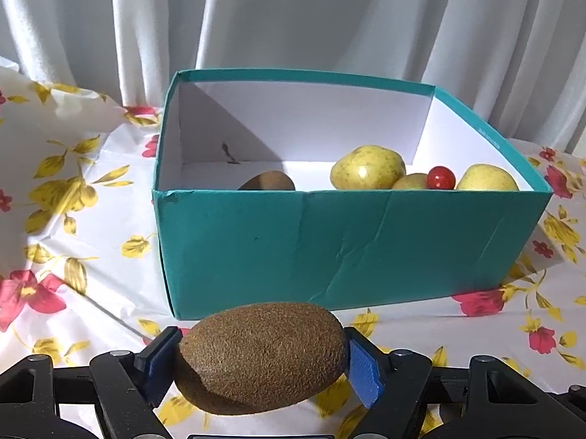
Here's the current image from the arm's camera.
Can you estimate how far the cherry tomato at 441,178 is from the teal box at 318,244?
0.144 meters

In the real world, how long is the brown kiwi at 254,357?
0.059 meters

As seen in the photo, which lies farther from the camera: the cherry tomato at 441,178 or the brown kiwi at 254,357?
the cherry tomato

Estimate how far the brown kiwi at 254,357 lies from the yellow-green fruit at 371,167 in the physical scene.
0.255 meters

